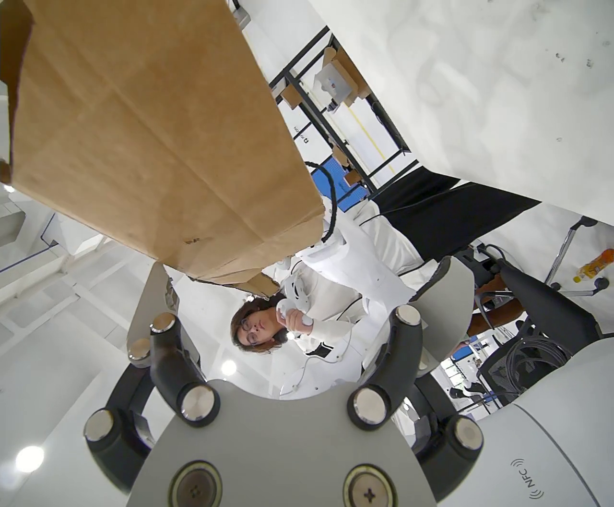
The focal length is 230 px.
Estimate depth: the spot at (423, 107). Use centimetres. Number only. 32.9
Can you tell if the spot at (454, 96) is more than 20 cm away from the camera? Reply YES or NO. YES
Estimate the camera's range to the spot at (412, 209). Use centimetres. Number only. 72.1
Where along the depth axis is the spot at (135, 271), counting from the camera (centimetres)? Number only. 407.1
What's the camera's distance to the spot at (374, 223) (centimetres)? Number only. 71.2
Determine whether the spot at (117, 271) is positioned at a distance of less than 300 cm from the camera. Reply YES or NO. NO
